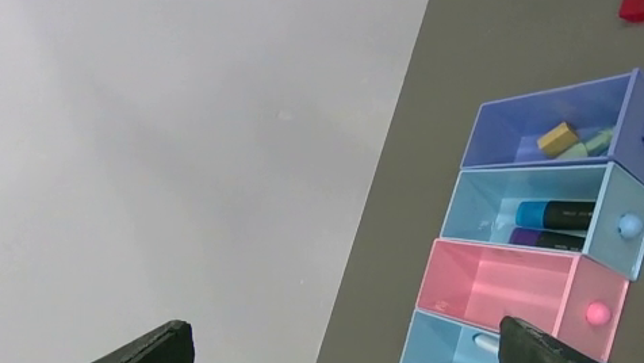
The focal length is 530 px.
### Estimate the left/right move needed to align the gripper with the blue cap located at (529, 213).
Approximately 182 millimetres right.

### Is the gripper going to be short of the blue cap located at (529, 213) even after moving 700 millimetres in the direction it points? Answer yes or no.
No

